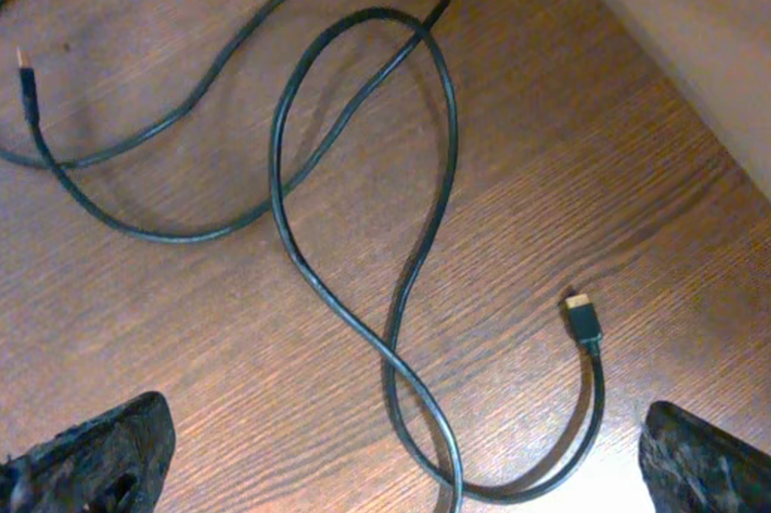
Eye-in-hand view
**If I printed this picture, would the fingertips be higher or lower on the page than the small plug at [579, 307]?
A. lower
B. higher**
A. lower

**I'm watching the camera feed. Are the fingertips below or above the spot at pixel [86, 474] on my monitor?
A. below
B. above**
B. above

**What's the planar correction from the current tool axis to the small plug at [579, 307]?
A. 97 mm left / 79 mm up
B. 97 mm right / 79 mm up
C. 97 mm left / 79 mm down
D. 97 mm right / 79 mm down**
D. 97 mm right / 79 mm down

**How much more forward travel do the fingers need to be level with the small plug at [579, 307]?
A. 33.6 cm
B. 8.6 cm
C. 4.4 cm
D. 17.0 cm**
D. 17.0 cm

